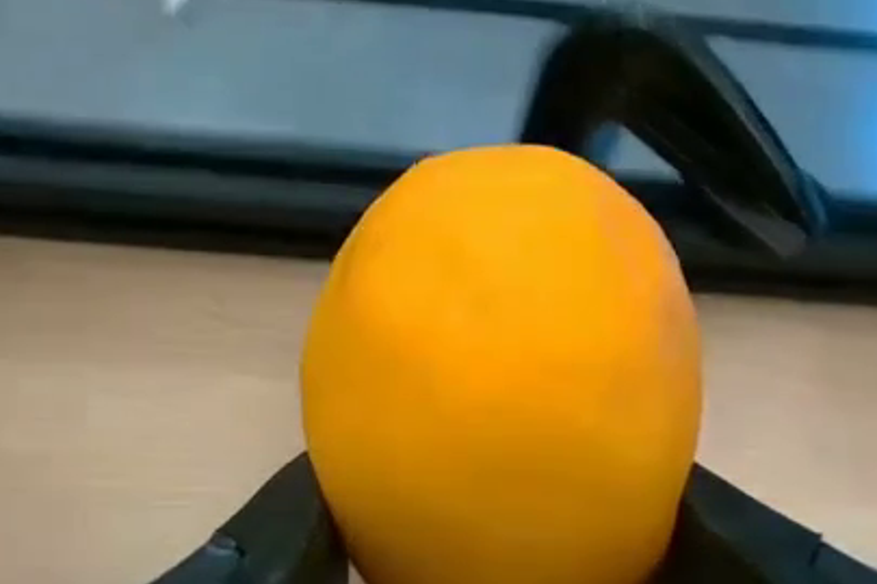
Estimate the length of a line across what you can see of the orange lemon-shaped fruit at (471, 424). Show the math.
Physical size ≈ 5.4 cm
Opposite edges: (341, 532), (674, 256)
Size in the image = √((674 − 341)² + (532 − 256)²) = 433 px
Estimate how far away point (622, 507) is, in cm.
8.1
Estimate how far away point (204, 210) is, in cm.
16.7
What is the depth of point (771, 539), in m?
0.074
